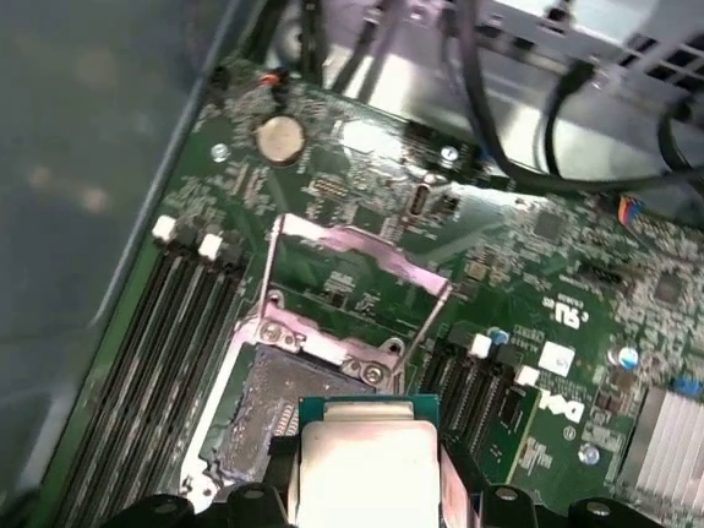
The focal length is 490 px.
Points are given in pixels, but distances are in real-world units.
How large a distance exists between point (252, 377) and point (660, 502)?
0.585 feet

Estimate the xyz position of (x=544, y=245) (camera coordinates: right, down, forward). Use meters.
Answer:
(0.084, -0.008, 0.213)

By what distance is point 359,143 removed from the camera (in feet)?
0.706

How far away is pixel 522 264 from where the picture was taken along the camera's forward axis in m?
0.212

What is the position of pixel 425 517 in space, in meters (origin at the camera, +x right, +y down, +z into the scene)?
(0.022, 0.076, 0.145)

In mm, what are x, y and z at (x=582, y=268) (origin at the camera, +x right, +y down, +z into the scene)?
(100, 2, 212)

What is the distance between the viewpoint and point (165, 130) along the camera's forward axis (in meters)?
0.199

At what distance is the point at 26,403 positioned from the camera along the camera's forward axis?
0.175m

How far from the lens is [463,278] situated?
0.211 meters

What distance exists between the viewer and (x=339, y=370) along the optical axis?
0.670 ft

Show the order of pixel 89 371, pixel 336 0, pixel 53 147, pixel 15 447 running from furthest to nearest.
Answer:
pixel 336 0 > pixel 89 371 > pixel 15 447 > pixel 53 147

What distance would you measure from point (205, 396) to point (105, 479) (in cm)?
5.4

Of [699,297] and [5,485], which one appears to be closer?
[5,485]

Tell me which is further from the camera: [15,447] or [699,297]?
[699,297]

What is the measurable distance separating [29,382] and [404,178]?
16.6cm

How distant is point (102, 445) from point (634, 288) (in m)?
0.237

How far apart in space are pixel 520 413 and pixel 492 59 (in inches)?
6.40

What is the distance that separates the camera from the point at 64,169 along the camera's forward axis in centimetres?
14.5

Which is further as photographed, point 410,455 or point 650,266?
point 650,266

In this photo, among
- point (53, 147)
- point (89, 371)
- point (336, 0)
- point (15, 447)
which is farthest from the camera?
point (336, 0)

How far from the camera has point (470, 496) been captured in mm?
112

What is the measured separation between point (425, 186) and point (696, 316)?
13.1 cm

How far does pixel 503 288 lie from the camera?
0.212m
